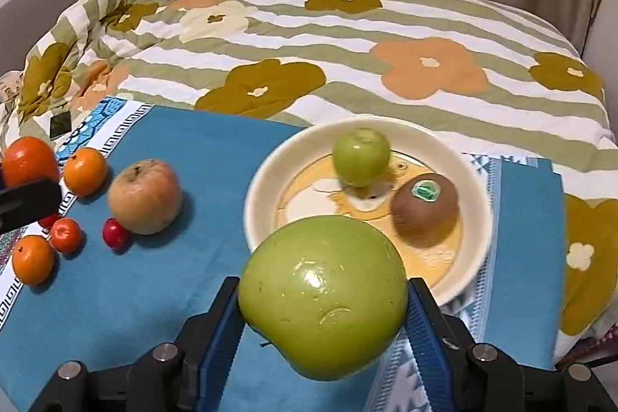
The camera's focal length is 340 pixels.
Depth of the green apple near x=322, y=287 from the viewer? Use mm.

90 mm.

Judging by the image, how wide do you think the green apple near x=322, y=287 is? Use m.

0.049 m.

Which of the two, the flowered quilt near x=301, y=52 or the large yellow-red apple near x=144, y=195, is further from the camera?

The flowered quilt.

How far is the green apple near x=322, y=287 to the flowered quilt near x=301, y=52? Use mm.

825 mm.

